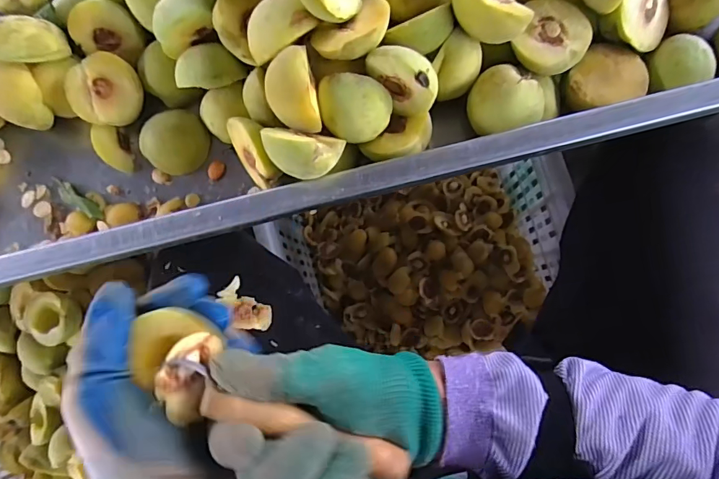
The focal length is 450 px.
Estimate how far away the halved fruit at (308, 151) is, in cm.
31.2
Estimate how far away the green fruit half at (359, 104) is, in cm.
32.7
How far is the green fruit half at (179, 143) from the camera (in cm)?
37.9
